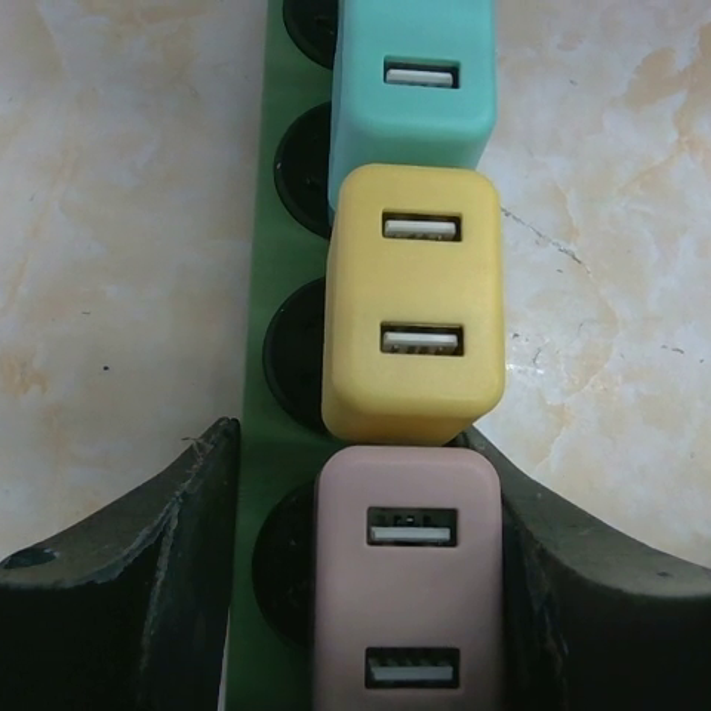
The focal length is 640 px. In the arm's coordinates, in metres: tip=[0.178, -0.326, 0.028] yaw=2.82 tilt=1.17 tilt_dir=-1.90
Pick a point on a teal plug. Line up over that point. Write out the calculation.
Teal plug: pixel (415, 45)
Where the gripper would land: (345, 438)
Offset right in the picture ≈ 0.010 m
Offset up in the picture ≈ 0.053 m
Picture right, in the arm's axes = (cos(yaw), sin(yaw)) = (cos(2.82), sin(2.82)) = (-0.949, 0.316)
Picture up, in the arm's axes = (-sin(yaw), cos(yaw)) = (-0.316, -0.949)
Move = offset right × picture right + offset up × picture up = 0.010 × (-0.949, 0.316) + 0.053 × (-0.316, -0.949) = (-0.026, -0.047) m
Target = tip + move = (0.178, -0.326) + (-0.026, -0.047) = (0.152, -0.373) m
Length of the move = √((-0.026)² + (-0.047)²) = 0.054 m
Lined up before moving (within 0.02 m)? 0.054 ≥ 0.02, so no
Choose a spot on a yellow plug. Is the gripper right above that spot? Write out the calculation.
Yellow plug: pixel (415, 292)
Where the gripper would land: (345, 438)
Offset right in the picture ≈ 0.010 m
Offset up in the picture ≈ 0.012 m
Picture right, in the arm's axes = (cos(yaw), sin(yaw)) = (cos(2.82), sin(2.82)) = (-0.949, 0.316)
Picture up, in the arm's axes = (-sin(yaw), cos(yaw)) = (-0.316, -0.949)
Move = offset right × picture right + offset up × picture up = 0.010 × (-0.949, 0.316) + 0.012 × (-0.316, -0.949) = (-0.013, -0.008) m
Target = tip + move = (0.178, -0.326) + (-0.013, -0.008) = (0.165, -0.334) m
Length of the move = √((-0.013)² + (-0.008)²) = 0.015 m
Lined up (within 0.02 m)? 0.015 < 0.02, so yes
